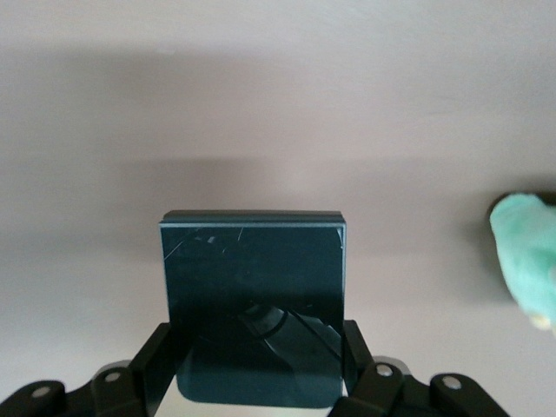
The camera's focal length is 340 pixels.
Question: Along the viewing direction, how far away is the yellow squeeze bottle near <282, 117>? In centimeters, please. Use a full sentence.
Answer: I can't answer that: there isn't a yellow squeeze bottle in the photo.

Question: Point to a black glossy phone.
Answer: <251, 287>

Question: what's the real distance point <495, 171> to point <487, 32>
In centimeters, please. Tell me briefly.
Answer: It comes to 10.5 centimeters.

